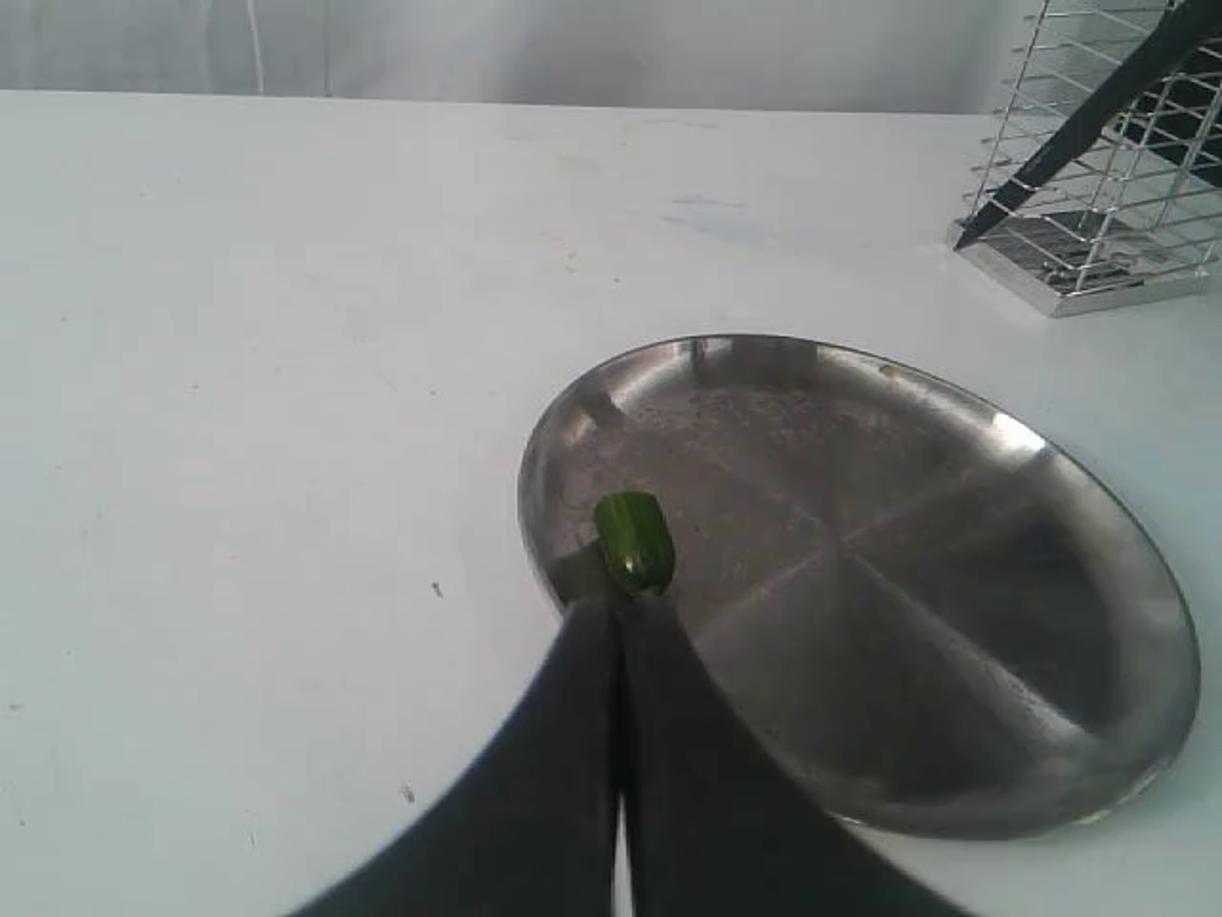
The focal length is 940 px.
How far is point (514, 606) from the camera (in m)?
0.32
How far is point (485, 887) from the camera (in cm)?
6.1
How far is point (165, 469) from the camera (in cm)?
35.3
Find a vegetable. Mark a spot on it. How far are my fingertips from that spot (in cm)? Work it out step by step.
Where the fingertips would meet: at (623, 667), depth ≈ 12.0 cm
Vegetable: at (634, 535), depth ≈ 33.0 cm
Ahead = object depth - fingertip depth = 33.0 - 12.0 = 21.0 cm
Right of the fingertips ≈ 0.7 cm
Down from the fingertips ≈ 1.0 cm
Distance = √(ahead² + right² + down²) = √(21.0² + 0.7² + 1.0²) = 21.0 cm
